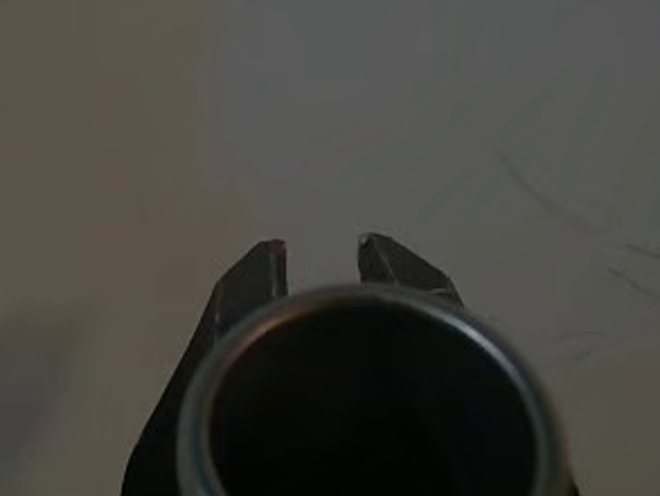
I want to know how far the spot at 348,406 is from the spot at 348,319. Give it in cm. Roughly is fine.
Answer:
~1 cm
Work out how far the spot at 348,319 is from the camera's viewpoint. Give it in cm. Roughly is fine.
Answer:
Close to 7 cm.
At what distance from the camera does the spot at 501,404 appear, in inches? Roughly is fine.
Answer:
It's roughly 3 in from the lens.
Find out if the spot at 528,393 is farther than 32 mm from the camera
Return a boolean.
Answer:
true
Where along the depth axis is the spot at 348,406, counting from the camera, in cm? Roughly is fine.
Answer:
Estimated at 8 cm.
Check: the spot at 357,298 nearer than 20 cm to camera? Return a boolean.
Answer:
true
